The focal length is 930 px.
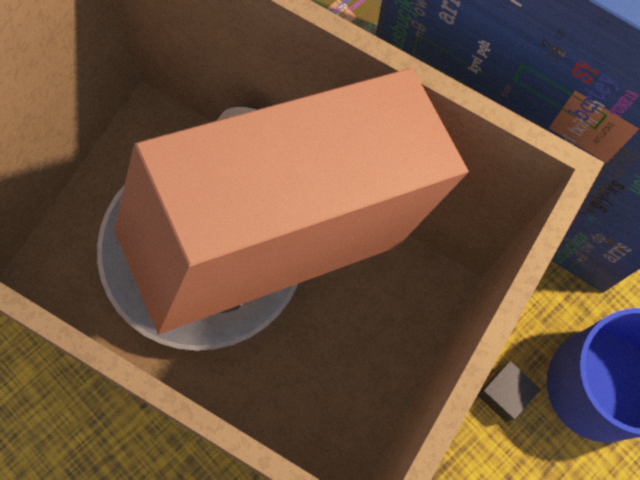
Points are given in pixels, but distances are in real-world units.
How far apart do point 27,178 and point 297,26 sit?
226 mm

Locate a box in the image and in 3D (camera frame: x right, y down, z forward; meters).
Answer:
[281, 195], at (-0.016, -0.019, 0.390)

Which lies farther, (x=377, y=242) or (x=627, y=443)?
(x=627, y=443)

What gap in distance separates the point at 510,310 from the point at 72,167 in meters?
0.353

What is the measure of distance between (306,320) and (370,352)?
0.048 metres

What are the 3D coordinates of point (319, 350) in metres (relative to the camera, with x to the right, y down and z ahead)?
(0.000, 0.074, 0.620)

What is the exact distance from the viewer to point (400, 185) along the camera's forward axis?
0.410 metres

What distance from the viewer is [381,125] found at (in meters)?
0.420

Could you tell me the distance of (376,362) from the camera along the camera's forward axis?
61.9cm

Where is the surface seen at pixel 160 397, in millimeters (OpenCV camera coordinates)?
(-68, 67, 394)

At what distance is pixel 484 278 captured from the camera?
0.605 m

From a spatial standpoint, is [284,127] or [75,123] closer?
[284,127]

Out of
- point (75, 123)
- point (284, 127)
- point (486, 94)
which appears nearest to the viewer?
point (284, 127)

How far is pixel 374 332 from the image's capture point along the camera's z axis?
2.047ft

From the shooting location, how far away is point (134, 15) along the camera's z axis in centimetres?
56.3

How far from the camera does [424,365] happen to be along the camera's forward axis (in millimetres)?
619

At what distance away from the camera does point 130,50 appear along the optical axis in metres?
0.623

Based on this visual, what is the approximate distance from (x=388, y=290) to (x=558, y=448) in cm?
15.3
